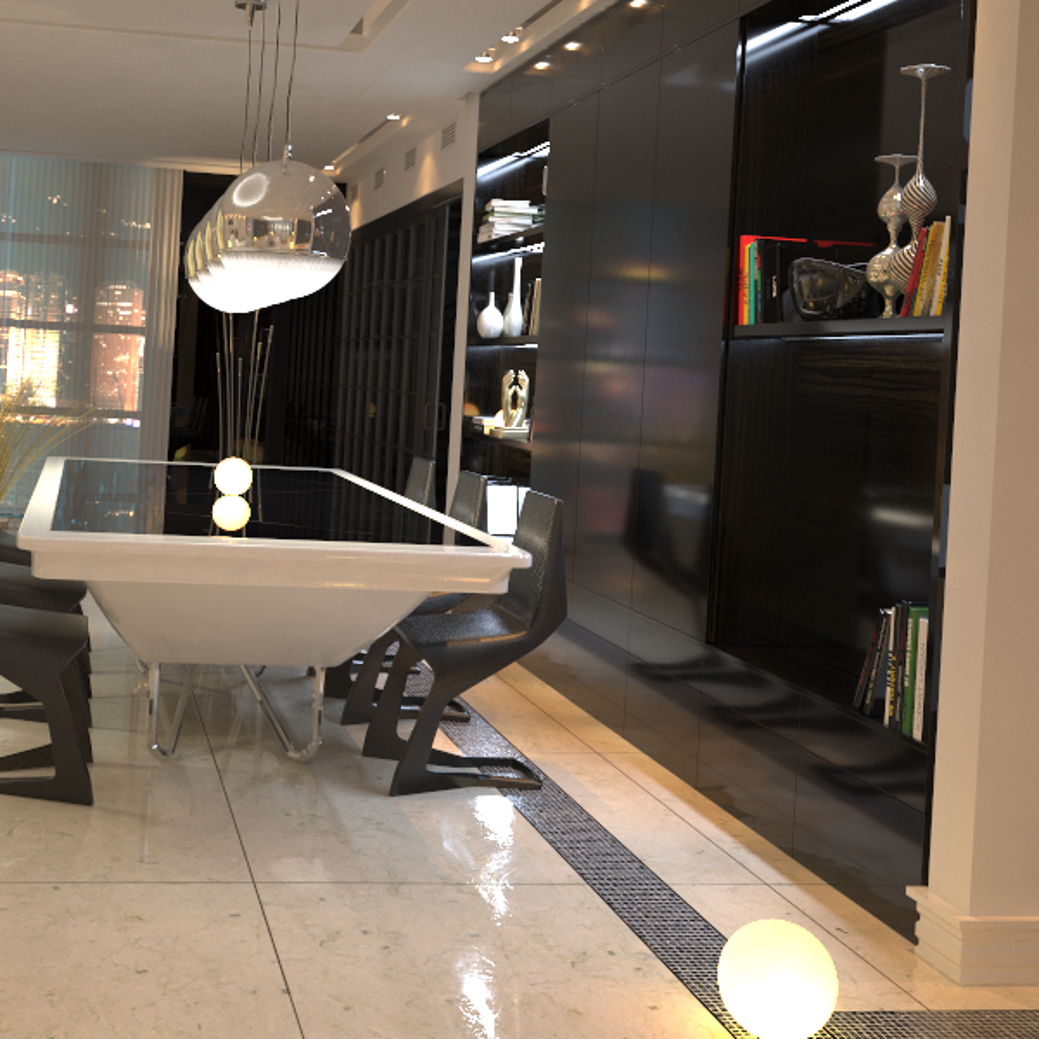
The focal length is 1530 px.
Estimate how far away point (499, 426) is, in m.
7.43
